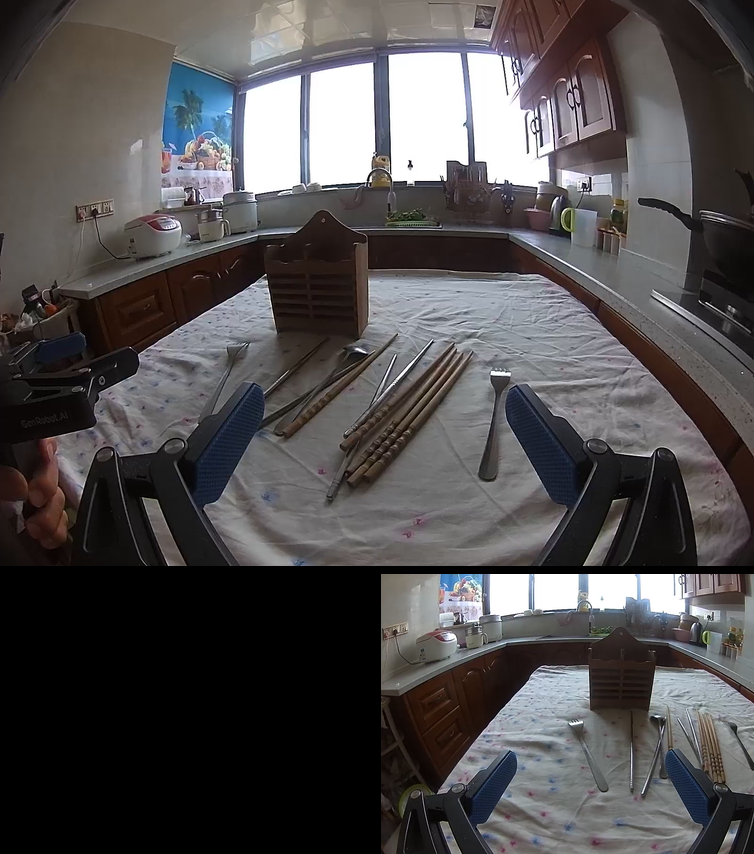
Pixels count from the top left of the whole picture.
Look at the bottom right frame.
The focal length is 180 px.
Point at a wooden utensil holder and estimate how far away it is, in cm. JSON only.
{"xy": [621, 679], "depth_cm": 38.2}
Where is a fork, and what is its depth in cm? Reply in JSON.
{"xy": [588, 755], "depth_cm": 27.3}
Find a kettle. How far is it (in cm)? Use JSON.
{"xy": [696, 632], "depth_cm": 134.5}
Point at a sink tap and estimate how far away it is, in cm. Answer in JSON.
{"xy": [592, 618], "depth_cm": 171.1}
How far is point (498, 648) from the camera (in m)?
1.311
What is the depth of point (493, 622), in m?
1.561
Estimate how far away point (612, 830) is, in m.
0.154
